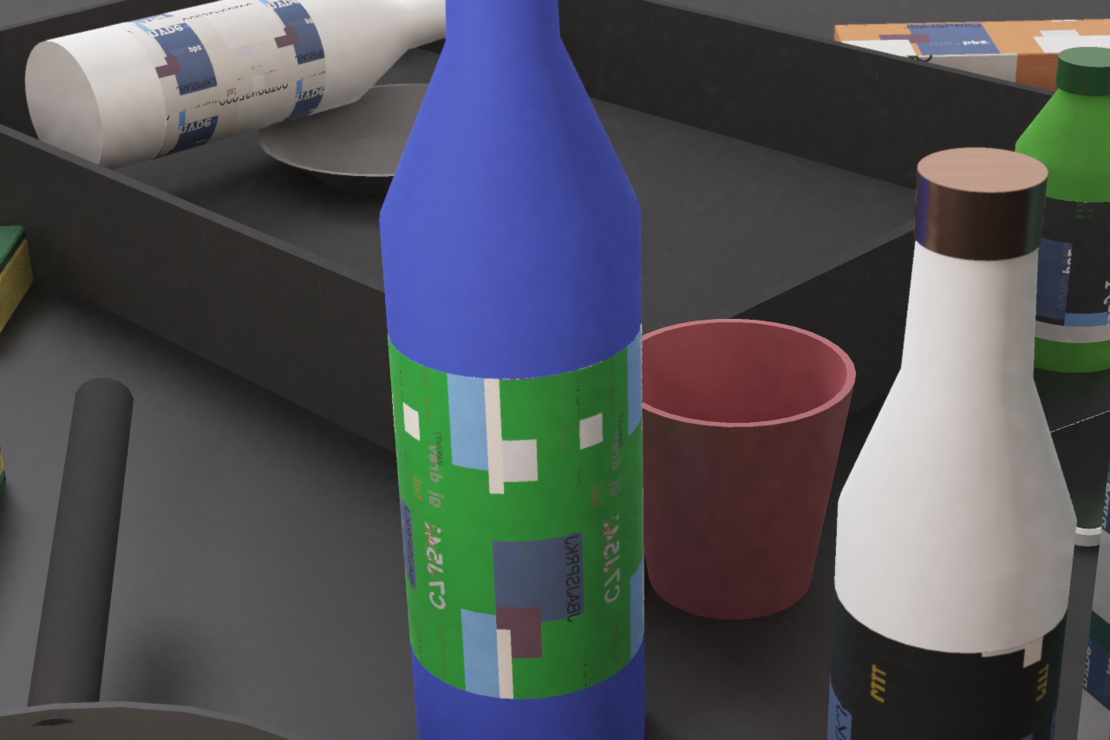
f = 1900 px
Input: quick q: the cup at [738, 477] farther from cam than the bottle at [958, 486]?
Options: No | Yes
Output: Yes
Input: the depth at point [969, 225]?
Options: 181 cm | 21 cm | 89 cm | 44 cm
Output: 44 cm
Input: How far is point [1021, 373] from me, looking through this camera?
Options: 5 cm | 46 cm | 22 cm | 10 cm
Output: 46 cm
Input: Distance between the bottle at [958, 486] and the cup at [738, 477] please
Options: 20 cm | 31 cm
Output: 20 cm
